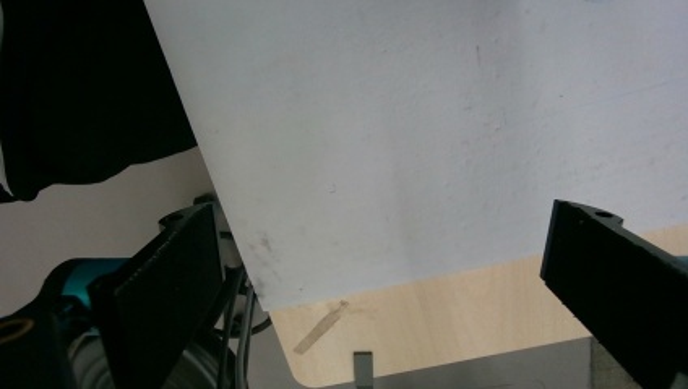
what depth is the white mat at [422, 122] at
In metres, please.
0.287 m
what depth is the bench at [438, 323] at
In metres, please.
0.365 m
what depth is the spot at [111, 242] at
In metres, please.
1.099 m
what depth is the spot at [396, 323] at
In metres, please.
0.366 m
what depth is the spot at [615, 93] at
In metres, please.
0.276 m
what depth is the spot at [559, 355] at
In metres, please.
1.215 m
